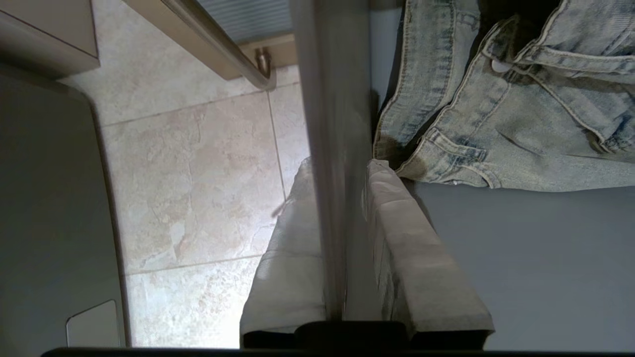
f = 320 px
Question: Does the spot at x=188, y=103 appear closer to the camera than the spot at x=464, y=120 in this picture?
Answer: No

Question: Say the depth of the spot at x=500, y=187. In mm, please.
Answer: 268 mm

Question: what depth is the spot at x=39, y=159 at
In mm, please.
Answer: 589 mm

